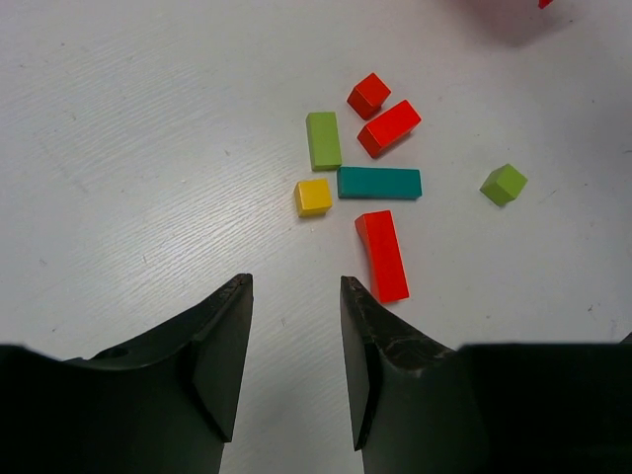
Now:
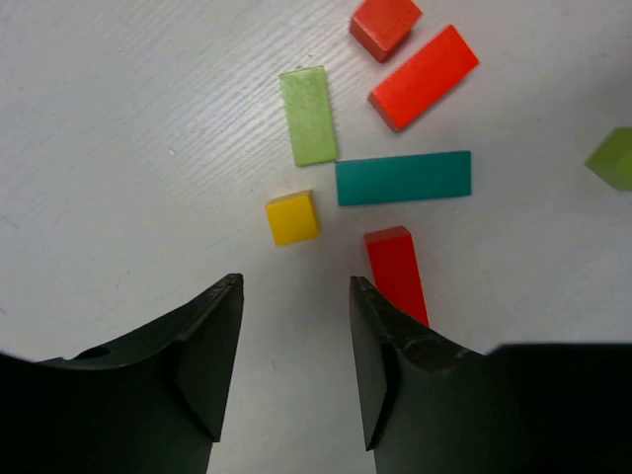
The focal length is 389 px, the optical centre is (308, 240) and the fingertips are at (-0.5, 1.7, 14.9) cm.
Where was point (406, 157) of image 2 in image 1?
[383, 169]
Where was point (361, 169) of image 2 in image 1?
[356, 173]
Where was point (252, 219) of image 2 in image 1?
[281, 202]
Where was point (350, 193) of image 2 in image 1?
[347, 189]
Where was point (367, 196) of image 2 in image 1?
[359, 191]
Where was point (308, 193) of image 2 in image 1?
[325, 179]
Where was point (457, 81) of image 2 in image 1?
[410, 127]
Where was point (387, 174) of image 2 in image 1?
[372, 177]
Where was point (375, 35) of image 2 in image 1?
[366, 97]
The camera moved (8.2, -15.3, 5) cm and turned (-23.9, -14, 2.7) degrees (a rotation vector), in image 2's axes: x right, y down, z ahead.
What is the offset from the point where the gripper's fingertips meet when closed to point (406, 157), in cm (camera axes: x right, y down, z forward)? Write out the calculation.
Same point in image 1: (383, 169)
Lens distortion: small
With the camera's turn undone = (383, 169) rotated by (23.9, 14, -2.7) degrees = (508, -51)
Parallax in y = -51 - 157 = -208 px
Pixels from centre = -51 - 240 = -291 px
Depth = (focal length · move down - pixels from centre · move ahead) / parallax = (389 · (-15.3) - (-291) · 5) / (-208) = (-5951.7 - (-1455)) / (-208) = -4496.7 / (-208) = 21.6 cm
Right of the camera = (x - centre x) · depth / focal length = (406 - 308) · 21.6 / 389 = 5.4 cm
Down from the camera = (y - centre y) · depth / focal length = (157 - 240) · 21.6 / 389 = -4.6 cm
From the fingertips = (right, down, depth) - fingertips = (5.4, -4.6, 21.6) - (-0.5, 1.7, 14.9) = (5.9, -6.3, 6.7) cm
Between the fingers? no
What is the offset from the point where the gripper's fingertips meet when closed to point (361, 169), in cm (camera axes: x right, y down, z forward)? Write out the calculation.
Same point in image 1: (356, 173)
Lens distortion: small
With the camera's turn undone = (356, 173) rotated by (23.9, 14, -2.7) degrees = (470, -38)
Parallax in y = -38 - 169 = -207 px
Pixels from centre = -38 - 240 = -278 px
Depth = (focal length · move down - pixels from centre · move ahead) / parallax = (389 · (-15.3) - (-278) · 5) / (-207) = (-5951.7 - (-1390)) / (-207) = -4561.7 / (-207) = 22.0 cm
Right of the camera = (x - centre x) · depth / focal length = (361 - 308) · 22.0 / 389 = 3.0 cm
Down from the camera = (y - centre y) · depth / focal length = (169 - 240) · 22.0 / 389 = -4.0 cm
From the fingertips = (right, down, depth) - fingertips = (3.0, -4.0, 22.0) - (-0.5, 1.7, 14.9) = (3.5, -5.7, 7.1) cm
Between the fingers? no
